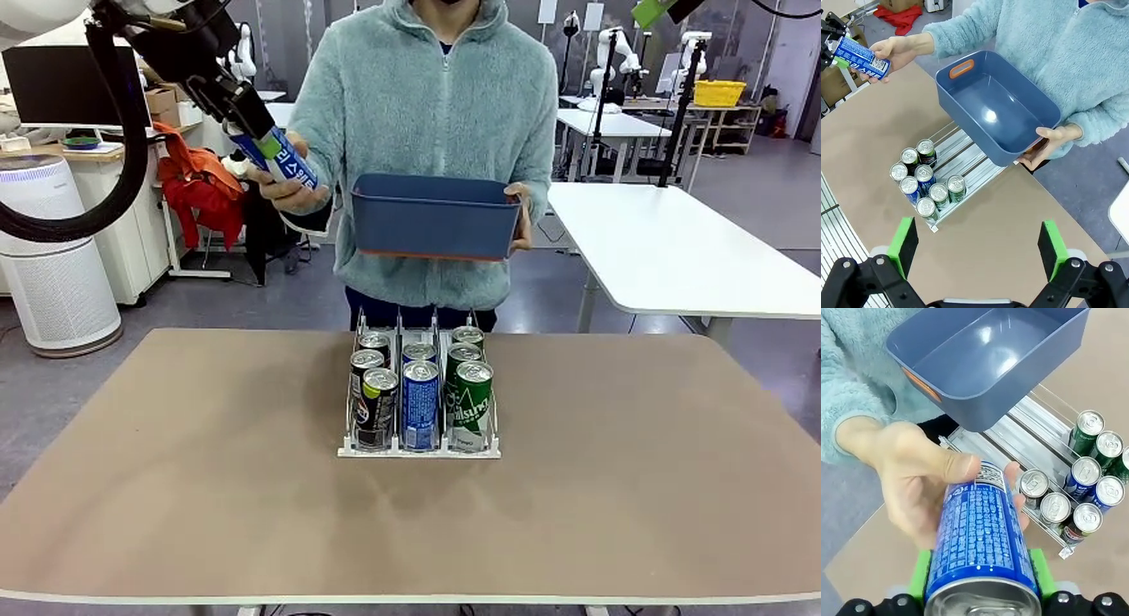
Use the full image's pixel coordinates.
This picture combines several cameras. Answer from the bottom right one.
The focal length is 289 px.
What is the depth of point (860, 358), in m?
0.46
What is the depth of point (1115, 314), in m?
0.74
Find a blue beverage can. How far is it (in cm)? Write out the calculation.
Position in the image: (981, 536)
Opposite edges: (931, 558), (1027, 552)
Size in the image = √((1027 − 931)² + (558 − 552)²) = 96 px
Actual size ≈ 4.2 cm
Depth = focal length × actual size / size in the image = 289 × 4.2 / 96 = 12.6 cm
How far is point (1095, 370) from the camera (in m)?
0.68
